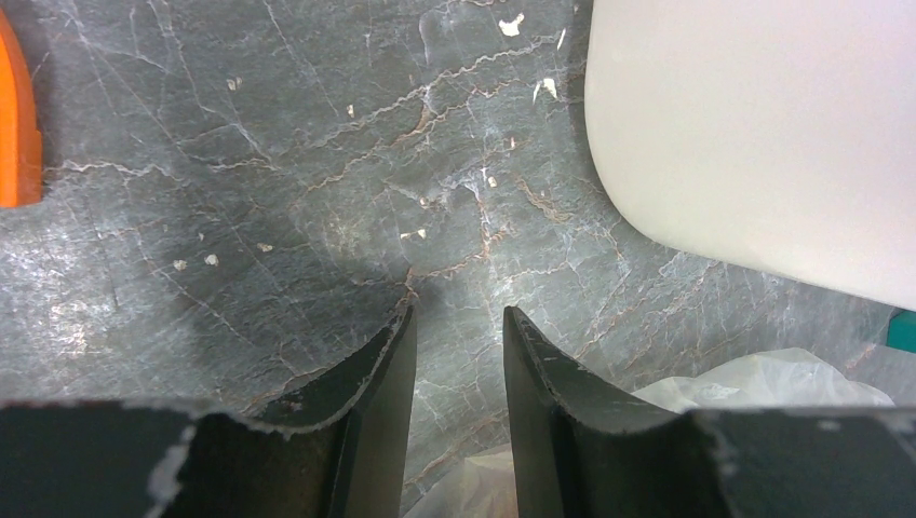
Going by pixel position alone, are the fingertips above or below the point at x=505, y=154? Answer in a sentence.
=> In the shot, the fingertips are below the point at x=505, y=154.
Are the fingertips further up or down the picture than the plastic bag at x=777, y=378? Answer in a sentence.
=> The fingertips are further up in the picture.
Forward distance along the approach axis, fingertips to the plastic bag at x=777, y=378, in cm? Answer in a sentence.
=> In the pointing direction, the distance still to close between the jaws and the plastic bag at x=777, y=378 is 4.0 cm.
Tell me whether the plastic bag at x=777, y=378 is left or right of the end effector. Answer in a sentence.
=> To line up with the plastic bag at x=777, y=378, the gripper must shift right.
